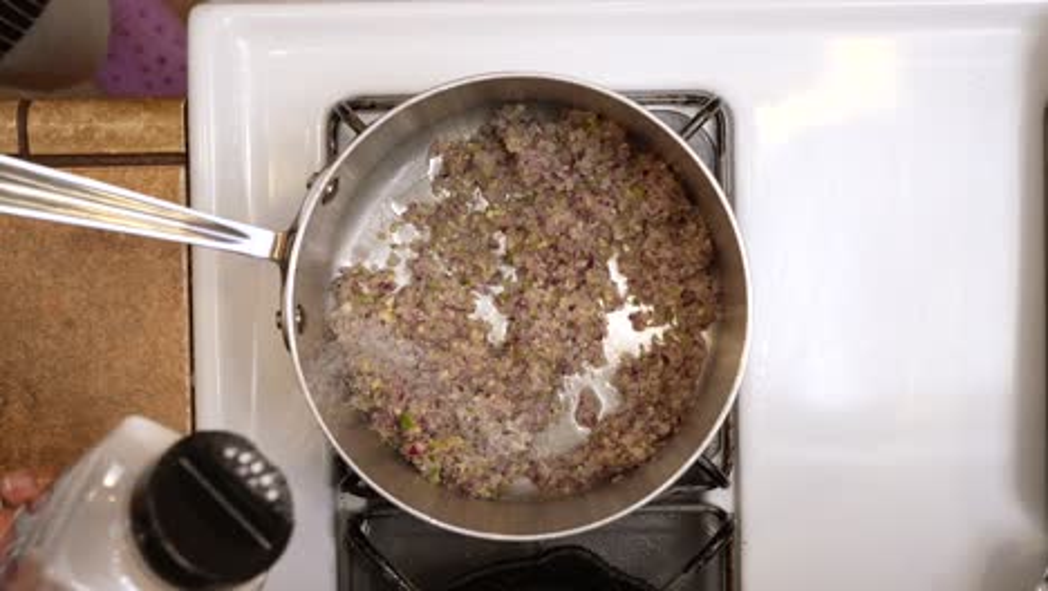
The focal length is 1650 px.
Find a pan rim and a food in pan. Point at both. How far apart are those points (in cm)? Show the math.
Pan rim: at (292, 301), depth ~ 70.7 cm
Food in pan: at (531, 307), depth ~ 77.5 cm
Gap across the image ~ 10.3 cm
Depth gap = 77.5 - 70.7 = 6.8 cm
Distance = sqrt(gap across the image**2 + depth gap**2) = sqrt(10.3**2 + 6.8**2) = 12.3 cm
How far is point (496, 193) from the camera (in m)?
0.79
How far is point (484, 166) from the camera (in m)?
0.78
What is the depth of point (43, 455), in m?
0.78
